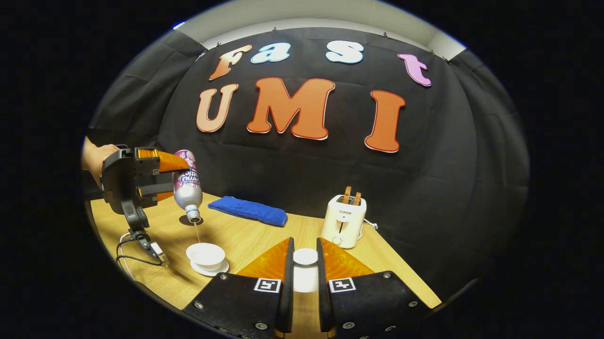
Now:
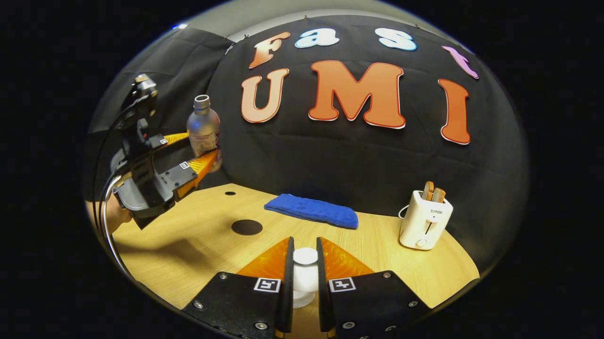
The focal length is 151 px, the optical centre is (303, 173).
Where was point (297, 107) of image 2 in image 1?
[240, 119]
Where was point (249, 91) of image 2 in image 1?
[205, 102]
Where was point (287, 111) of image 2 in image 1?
[232, 122]
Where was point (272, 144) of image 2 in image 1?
[218, 152]
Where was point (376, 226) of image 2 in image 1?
[304, 226]
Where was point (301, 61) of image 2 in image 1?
[251, 77]
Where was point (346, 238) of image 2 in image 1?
[270, 234]
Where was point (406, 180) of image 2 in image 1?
[331, 185]
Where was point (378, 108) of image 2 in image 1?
[304, 122]
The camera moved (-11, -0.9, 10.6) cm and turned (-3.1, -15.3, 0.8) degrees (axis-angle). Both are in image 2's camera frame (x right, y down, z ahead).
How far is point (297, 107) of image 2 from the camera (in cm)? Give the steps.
Same point in image 1: (240, 119)
Lens distortion: too large to triangulate
Estimated depth ~ 58.2 cm
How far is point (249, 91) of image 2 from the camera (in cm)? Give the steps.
Same point in image 1: (205, 102)
Lens distortion: too large to triangulate
Estimated depth ~ 66.1 cm
